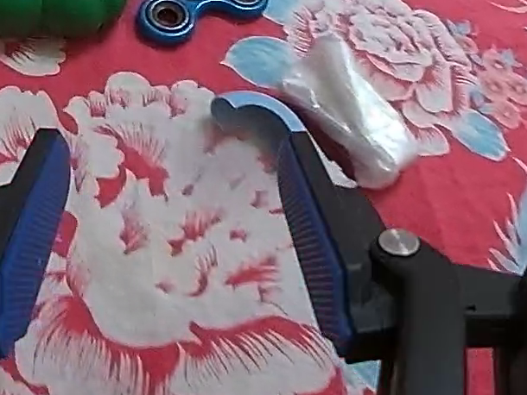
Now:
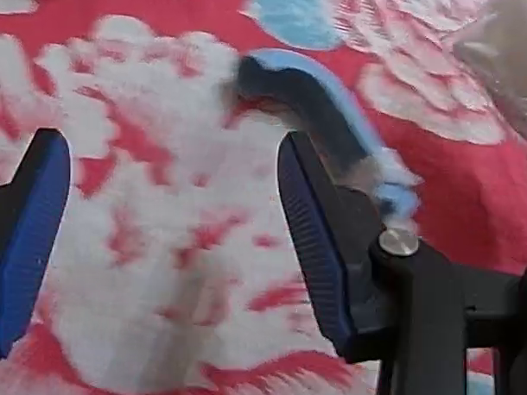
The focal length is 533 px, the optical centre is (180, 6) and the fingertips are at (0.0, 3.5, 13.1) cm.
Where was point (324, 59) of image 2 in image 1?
[285, 95]
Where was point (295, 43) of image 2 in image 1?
[261, 83]
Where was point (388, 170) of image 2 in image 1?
[339, 180]
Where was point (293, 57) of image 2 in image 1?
[256, 96]
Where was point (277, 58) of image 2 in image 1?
[244, 97]
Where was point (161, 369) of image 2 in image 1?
[161, 328]
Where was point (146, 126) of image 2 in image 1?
[145, 152]
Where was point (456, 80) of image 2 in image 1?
[407, 104]
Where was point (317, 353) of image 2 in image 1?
[283, 319]
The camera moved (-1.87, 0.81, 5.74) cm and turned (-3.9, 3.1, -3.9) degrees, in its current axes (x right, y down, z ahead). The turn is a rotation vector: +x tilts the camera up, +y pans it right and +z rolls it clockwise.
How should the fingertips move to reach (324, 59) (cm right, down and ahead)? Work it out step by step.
In image 1: (285, 95)
Lens distortion: small
Without the rotation = (285, 95) rotated by (3.9, -3.1, 3.9) degrees = (250, 63)
Disparity in x = 250 - 324 = -74 px
Pixels from centre = 250 - 180 = 70 px
Depth = (focal length * move right - pixels from centre * move ahead) / disparity = (533 * (-1.87) - 70 * 5.74) / (-74) = (-996.71 - 401.8) / (-74) = -1398.51 / (-74) = 18.9 cm
Right of the camera = (x - centre x) * depth / focal length = (324 - 180) * 18.9 / 533 = 5.1 cm
Down from the camera = (y - centre y) * depth / focal length = (59 - 6) * 18.9 / 533 = 1.9 cm
Offset = (right, down, depth) - fingertips = (5.1, 1.9, 18.9) - (0.0, 3.5, 13.1) = (5.1, -1.6, 5.8) cm
Between the fingers? no
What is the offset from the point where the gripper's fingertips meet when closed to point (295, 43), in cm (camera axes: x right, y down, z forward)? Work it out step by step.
In image 1: (261, 83)
Lens distortion: small
Without the rotation = (261, 83) rotated by (3.9, -3.1, 3.9) degrees = (227, 50)
Disparity in x = 227 - 295 = -68 px
Pixels from centre = 227 - 180 = 47 px
Depth = (focal length * move right - pixels from centre * move ahead) / disparity = (533 * (-1.87) - 47 * 5.74) / (-68) = (-996.71 - 269.78) / (-68) = -1266.49 / (-68) = 18.6 cm
Right of the camera = (x - centre x) * depth / focal length = (295 - 180) * 18.6 / 533 = 4.0 cm
Down from the camera = (y - centre y) * depth / focal length = (43 - 6) * 18.6 / 533 = 1.3 cm
Offset = (right, down, depth) - fingertips = (4.0, 1.3, 18.6) - (0.0, 3.5, 13.1) = (4.0, -2.2, 5.5) cm
Between the fingers? no
